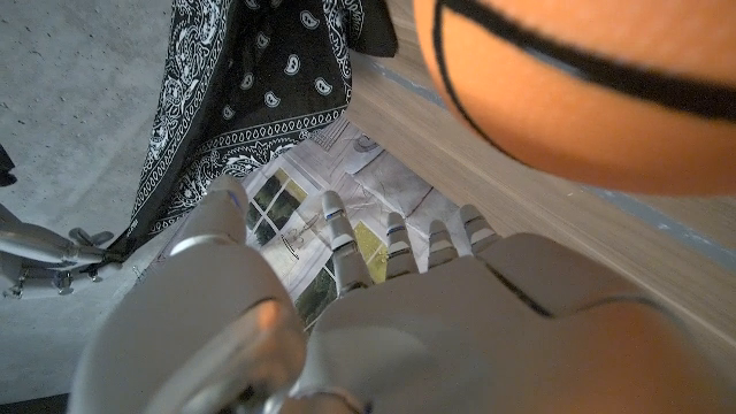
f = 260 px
distance from camera to the point at x=135, y=282?
about 100.8 cm
distance camera the point at x=63, y=94
about 62.2 cm
Find out if the point at x=147, y=96 is farther than 100 cm from the camera
True or false?
false
